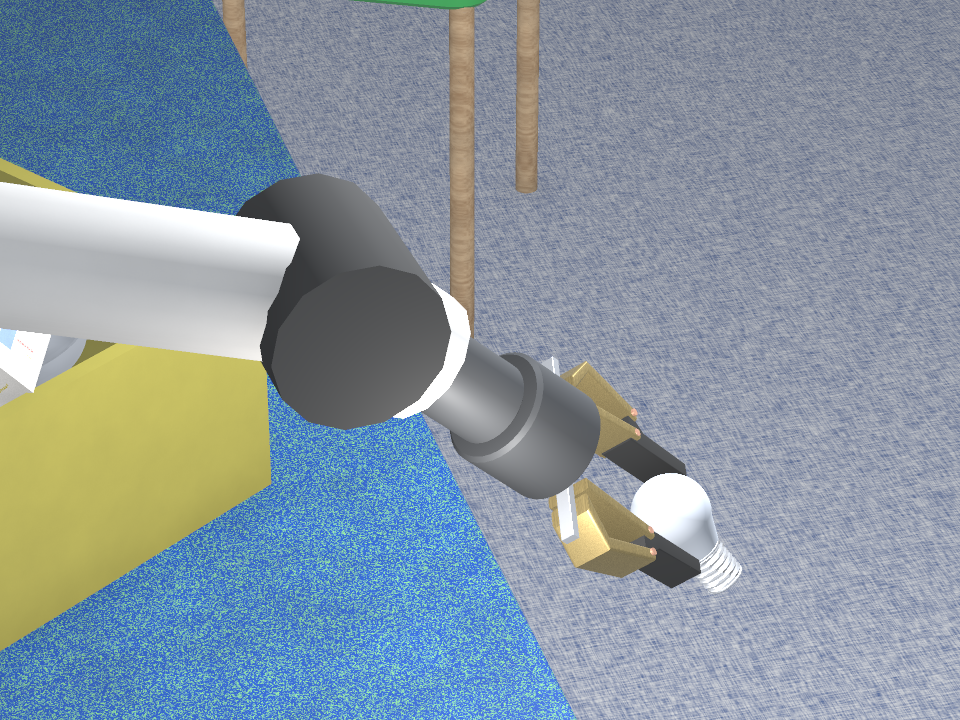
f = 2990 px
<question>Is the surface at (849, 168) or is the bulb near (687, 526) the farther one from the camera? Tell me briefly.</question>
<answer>The surface at (849, 168).</answer>
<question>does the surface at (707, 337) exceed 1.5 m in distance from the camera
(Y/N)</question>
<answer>Y.</answer>
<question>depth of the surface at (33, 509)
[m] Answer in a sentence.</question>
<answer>The depth is 1.93 m.</answer>
